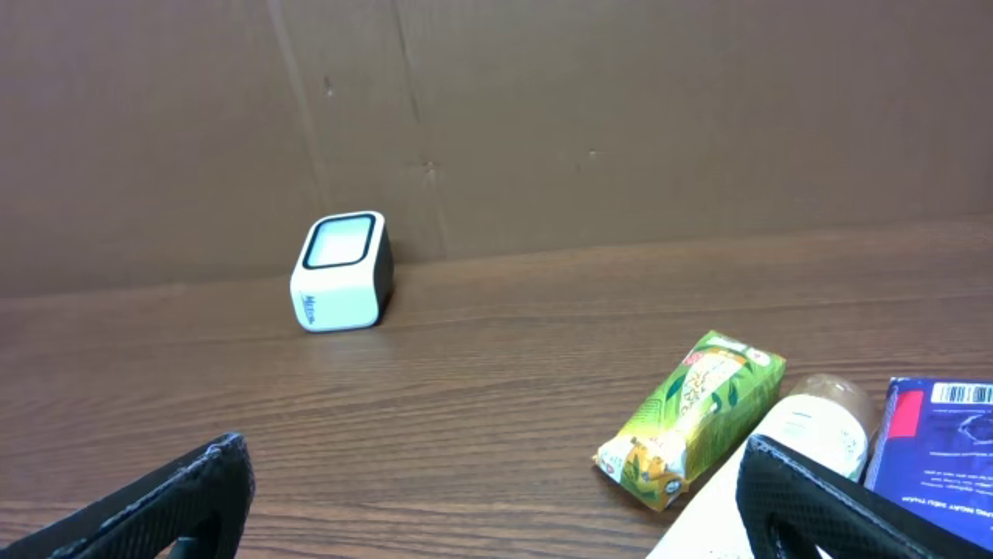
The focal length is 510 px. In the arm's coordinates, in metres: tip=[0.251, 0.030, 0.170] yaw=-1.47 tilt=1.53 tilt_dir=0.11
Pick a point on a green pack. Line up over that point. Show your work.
Green pack: at (694, 415)
Spot straight below the gripper: below the picture
Gap right in the picture: about 0.094 m
Gap up in the picture: about 0.149 m
Picture right, in the arm's axes = (cos(yaw), sin(yaw)) = (cos(-1.47), sin(-1.47)) = (0.101, -0.995)
Picture up, in the arm's axes = (-sin(yaw), cos(yaw)) = (0.995, 0.101)
Move = gap right * picture right + gap up * picture up = 0.094 * (0.101, -0.995) + 0.149 * (0.995, 0.101) = (0.158, -0.078) m
New position = tip + move = (0.251, 0.030) + (0.158, -0.078) = (0.409, -0.048) m
Length of the move = sqrt(0.158^2 + (-0.078)^2) = 0.176 m
Lined up before the move (within 0.02 m)? 0.176 >= 0.02, so no
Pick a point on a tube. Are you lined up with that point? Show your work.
Tube: at (815, 435)
Spot straight below the gripper: below the picture
Gap right in the picture: about 0.149 m
Gap up in the picture: about 0.127 m
Picture right, in the arm's axes = (cos(yaw), sin(yaw)) = (cos(-1.47), sin(-1.47)) = (0.101, -0.995)
Picture up, in the arm's axes = (-sin(yaw), cos(yaw)) = (0.995, 0.101)
Move = gap right * picture right + gap up * picture up = 0.149 * (0.101, -0.995) + 0.127 * (0.995, 0.101) = (0.141, -0.135) m
New position = tip + move = (0.251, 0.030) + (0.141, -0.135) = (0.392, -0.105) m
Length of the move = sqrt(0.141^2 + (-0.135)^2) = 0.195 m
Lined up (within 0.02 m)? 0.195 >= 0.02, so no
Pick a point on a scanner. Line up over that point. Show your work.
Scanner: at (340, 272)
Spot straight below the gripper: below the picture
Gap right in the picture: about -0.175 m
Gap up in the picture: about 0.385 m
Picture right, in the arm's axes = (cos(yaw), sin(yaw)) = (cos(-1.47), sin(-1.47)) = (0.101, -0.995)
Picture up, in the arm's axes = (-sin(yaw), cos(yaw)) = (0.995, 0.101)
Move = gap right * picture right + gap up * picture up = -0.175 * (0.101, -0.995) + 0.385 * (0.995, 0.101) = (0.365, 0.213) m
New position = tip + move = (0.251, 0.030) + (0.365, 0.213) = (0.616, 0.243) m
Length of the move = sqrt(0.365^2 + 0.213^2) = 0.423 m
Lined up before the move (within 0.02 m)? 0.423 >= 0.02, so no
